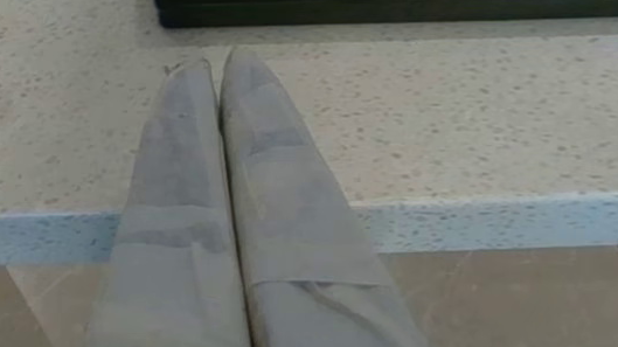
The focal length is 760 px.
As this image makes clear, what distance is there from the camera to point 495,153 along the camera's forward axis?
0.351 m

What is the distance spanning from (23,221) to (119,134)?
5.7 cm

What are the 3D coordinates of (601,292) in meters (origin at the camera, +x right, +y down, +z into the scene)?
(0.466, 0.192, 1.375)

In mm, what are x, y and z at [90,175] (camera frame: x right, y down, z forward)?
(-91, 1, 307)

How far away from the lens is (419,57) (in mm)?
382

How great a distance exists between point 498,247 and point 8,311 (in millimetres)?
1047

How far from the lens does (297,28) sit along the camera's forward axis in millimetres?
382

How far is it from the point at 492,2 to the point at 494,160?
0.093 metres

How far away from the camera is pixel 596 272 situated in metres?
1.399

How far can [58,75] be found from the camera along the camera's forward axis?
337 millimetres

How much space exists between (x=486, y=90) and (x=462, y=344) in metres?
0.966

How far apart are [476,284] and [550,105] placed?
1010 millimetres

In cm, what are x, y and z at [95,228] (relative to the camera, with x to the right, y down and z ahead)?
(-8.8, 2.3, 30.3)

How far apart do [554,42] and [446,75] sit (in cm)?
6.4

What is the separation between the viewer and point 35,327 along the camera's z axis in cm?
119.9

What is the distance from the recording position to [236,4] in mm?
360

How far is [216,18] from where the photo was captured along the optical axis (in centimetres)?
36.4

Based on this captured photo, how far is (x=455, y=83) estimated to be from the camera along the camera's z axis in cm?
37.4
